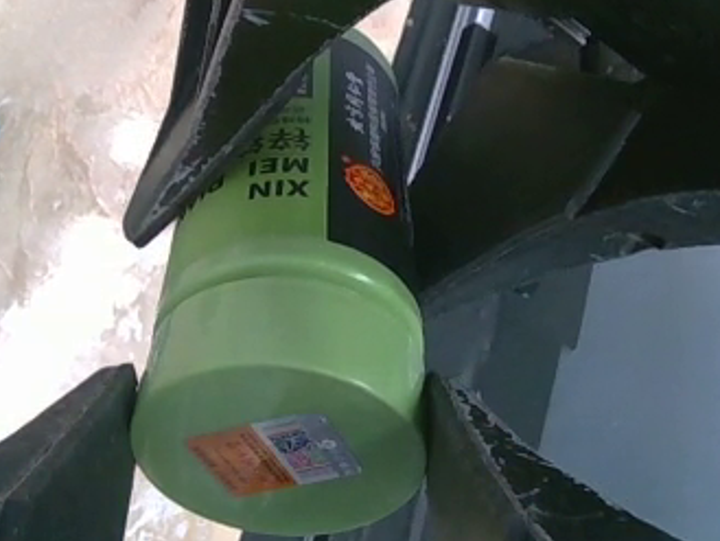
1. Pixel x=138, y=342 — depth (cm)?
34.1
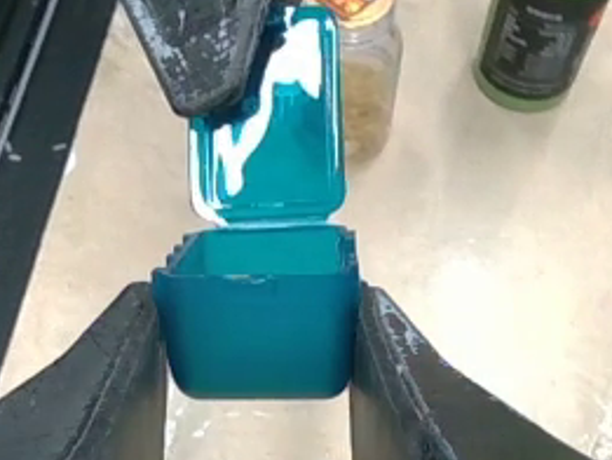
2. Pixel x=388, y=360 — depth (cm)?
10.7
